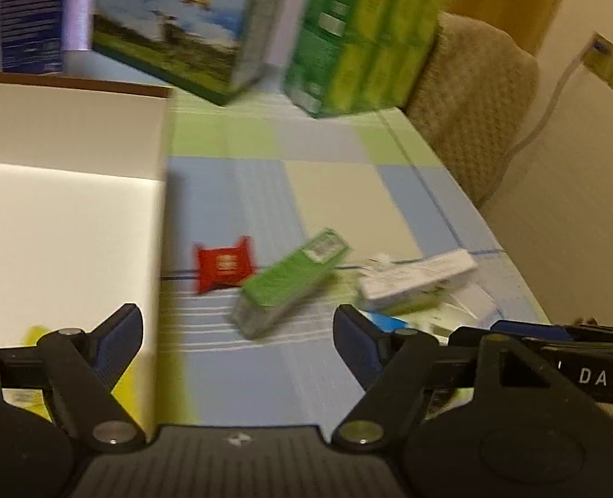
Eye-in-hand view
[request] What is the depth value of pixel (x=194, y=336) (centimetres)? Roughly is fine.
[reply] about 34 centimetres
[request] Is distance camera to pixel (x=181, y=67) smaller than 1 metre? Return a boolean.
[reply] true
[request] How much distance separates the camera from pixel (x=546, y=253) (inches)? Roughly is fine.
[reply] about 38 inches
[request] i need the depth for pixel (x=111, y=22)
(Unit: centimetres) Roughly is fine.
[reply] about 53 centimetres
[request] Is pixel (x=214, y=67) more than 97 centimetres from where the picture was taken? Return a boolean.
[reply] false
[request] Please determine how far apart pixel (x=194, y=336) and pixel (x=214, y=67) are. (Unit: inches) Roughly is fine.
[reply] about 15 inches
